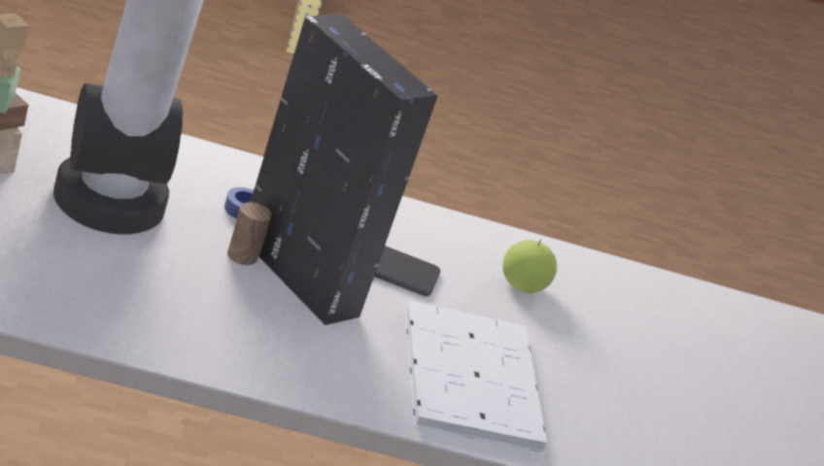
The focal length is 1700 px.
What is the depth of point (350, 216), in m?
1.94
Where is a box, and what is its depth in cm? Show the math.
Pixel: (338, 164)
Edges: (289, 288), (375, 43)
Size in pixels = sqrt((375 - 289)^2 + (288 - 43)^2) = 260 px
Real size: about 32.2 cm
Distance = focal length * real size / size in pixels = 1700 * 32.2 / 260 = 210.5 cm
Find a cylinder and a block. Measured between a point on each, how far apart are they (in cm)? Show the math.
Cylinder: pixel (249, 233), depth: about 203.1 cm
Block: pixel (13, 31), depth: about 195.8 cm
Gap across the image: about 35.4 cm
Depth gap = 203.1 - 195.8 = 7.3 cm
Straight-line distance = sqrt(gap across the image^2 + depth gap^2) = sqrt(35.4^2 + 7.3^2) = 36.1 cm
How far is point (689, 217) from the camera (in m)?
4.15
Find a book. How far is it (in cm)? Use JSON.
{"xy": [473, 377], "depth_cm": 197.9}
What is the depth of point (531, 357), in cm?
204.8
